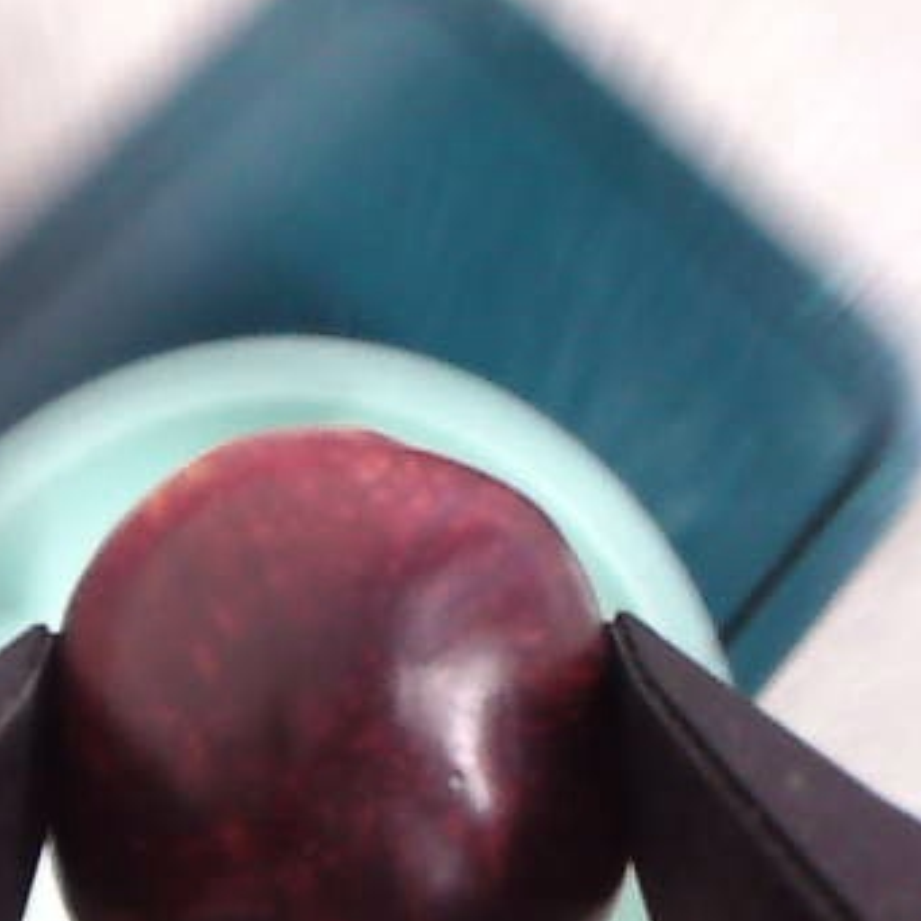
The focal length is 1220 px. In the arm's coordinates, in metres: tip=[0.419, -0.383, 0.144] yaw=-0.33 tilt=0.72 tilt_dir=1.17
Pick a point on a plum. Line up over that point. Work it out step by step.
Plum: at (333, 792)
Where the gripper would land: (348, 655)
Error right in the image ≈ -0.003 m
Error up in the image ≈ -0.014 m
Image right, in the arm's axes = (cos(yaw), sin(yaw)) = (cos(-0.33), sin(-0.33)) = (0.946, -0.324)
Image up, in the arm's axes = (-sin(yaw), cos(yaw)) = (0.324, 0.946)
Move = error right × image right + error up × image up = -0.003 × (0.946, -0.324) + (-0.014) × (0.324, 0.946) = (-0.007, -0.012) m
New position = tip + move = (0.419, -0.383) + (-0.007, -0.012) = (0.412, -0.395) m
Length of the move = √((-0.007)² + (-0.012)²) = 0.014 m
Lined up already (within 0.02 m)? 0.014 < 0.02, so yes
